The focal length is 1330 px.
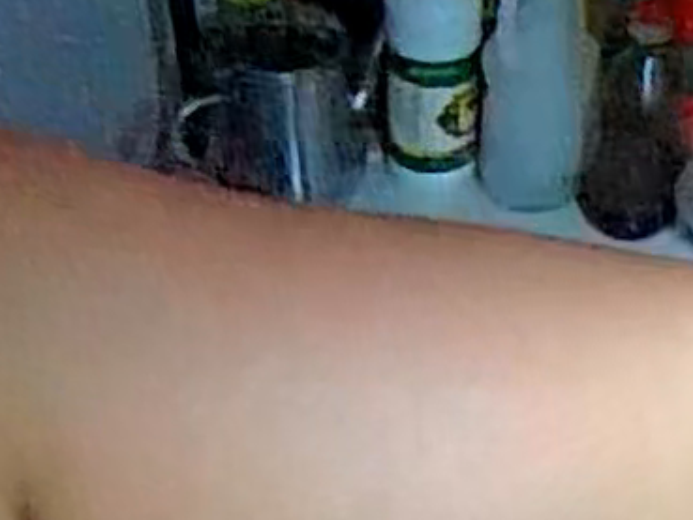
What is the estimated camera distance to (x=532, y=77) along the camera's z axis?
3.220 feet

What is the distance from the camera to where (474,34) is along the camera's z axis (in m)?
0.984

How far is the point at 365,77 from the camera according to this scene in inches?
40.00

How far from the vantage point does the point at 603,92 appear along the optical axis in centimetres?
98.6

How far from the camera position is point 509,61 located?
973 millimetres

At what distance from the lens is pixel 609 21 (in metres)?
0.943

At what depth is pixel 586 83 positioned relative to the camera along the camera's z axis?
98.4cm

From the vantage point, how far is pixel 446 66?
0.982 meters
